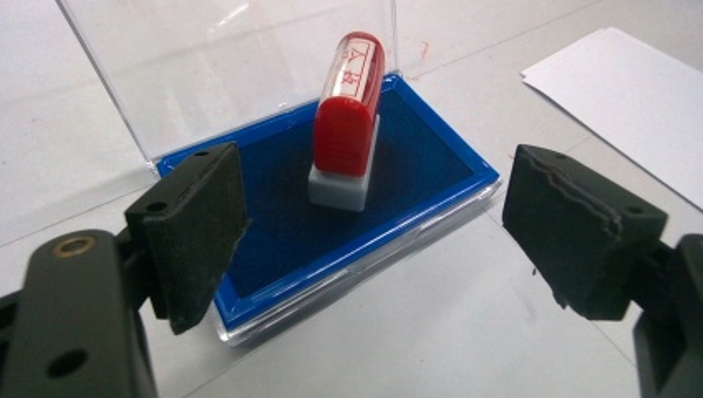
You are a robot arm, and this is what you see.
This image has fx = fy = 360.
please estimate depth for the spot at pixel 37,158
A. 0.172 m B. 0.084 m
A

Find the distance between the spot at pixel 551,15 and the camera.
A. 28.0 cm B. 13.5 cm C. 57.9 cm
A

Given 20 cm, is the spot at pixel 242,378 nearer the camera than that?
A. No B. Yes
B

